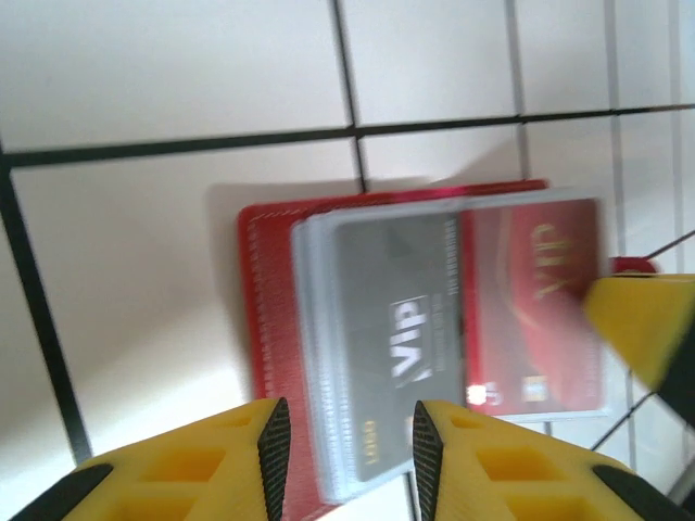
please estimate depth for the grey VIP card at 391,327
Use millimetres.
145 mm

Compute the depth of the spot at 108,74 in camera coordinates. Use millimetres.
104 mm

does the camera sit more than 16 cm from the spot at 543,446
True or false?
false

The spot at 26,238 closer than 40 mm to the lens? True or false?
false

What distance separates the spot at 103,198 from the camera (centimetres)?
10.5 cm

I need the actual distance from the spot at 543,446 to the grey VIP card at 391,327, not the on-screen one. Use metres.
0.078 m

